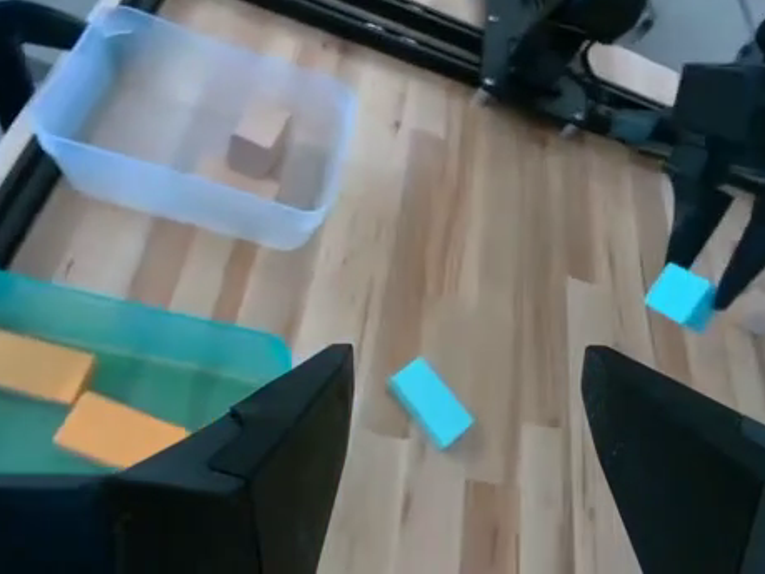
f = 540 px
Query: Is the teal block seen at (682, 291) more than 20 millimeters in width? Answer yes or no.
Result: yes
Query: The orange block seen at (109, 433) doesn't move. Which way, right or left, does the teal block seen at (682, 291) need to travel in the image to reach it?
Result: left
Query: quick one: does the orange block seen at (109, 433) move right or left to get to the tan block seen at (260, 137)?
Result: right
